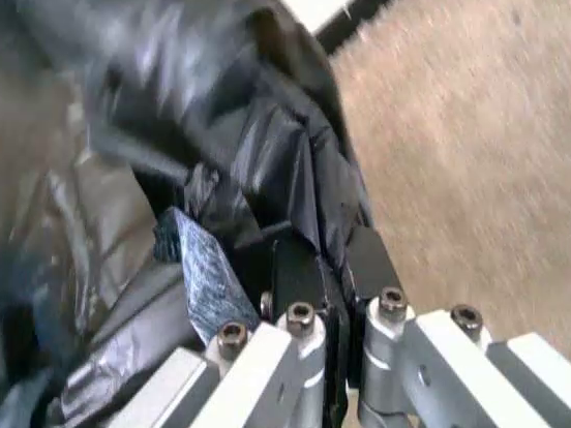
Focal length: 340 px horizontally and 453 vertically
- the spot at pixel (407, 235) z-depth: 0.466 metres.
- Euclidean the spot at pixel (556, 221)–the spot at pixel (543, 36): 0.189 metres.
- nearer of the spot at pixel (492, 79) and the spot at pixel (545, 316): The spot at pixel (545, 316).
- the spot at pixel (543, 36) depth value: 0.437 metres.
